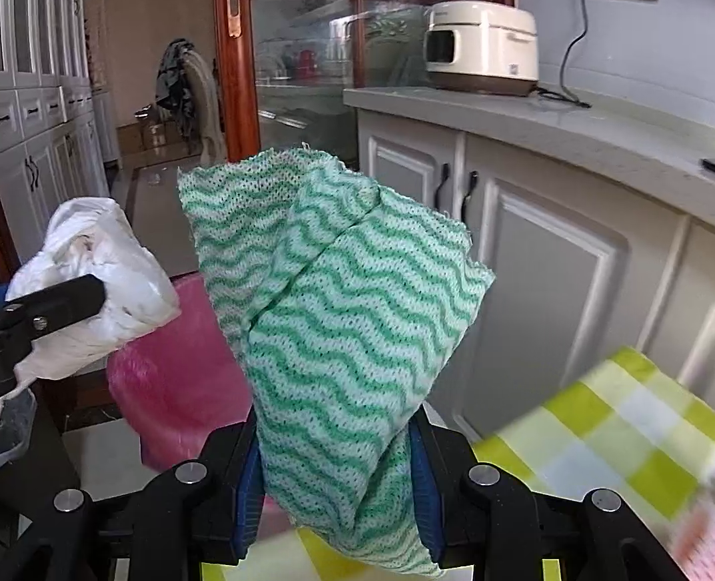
Estimate how far from the lens pixel (312, 200) is. Measure in cm. Answer in a sentence.
Pixel (312, 200) has a depth from the camera of 10.2cm.
Relative to the camera, is pixel (206, 132) nearer than pixel (136, 400)?
no
What's the camera's distance to pixel (562, 543), in cm? Answer in a sentence.
From the look of it, pixel (562, 543) is 6.3cm from the camera.
Estimate depth: pixel (492, 365). Measure in cm. Answer in a sentence.
The range from the camera to pixel (492, 365) is 70.0cm.
